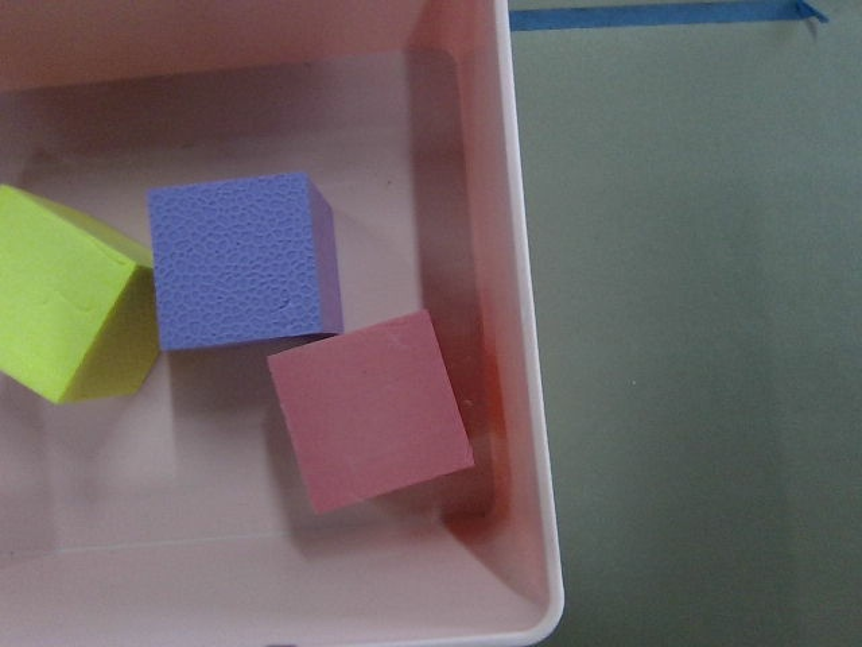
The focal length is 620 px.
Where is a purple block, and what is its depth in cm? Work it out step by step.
Position in the image: (244, 248)
Edges: (235, 179), (252, 340)
Apparent span = √((252 - 235)² + (340 - 179)²) = 162 px
True span ≈ 6.1 cm
Distance from the camera = focal length × true span / apparent span = 620 × 6.1 / 162 = 23.3 cm
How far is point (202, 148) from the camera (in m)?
0.297
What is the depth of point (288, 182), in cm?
23.4
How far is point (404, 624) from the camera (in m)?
0.201
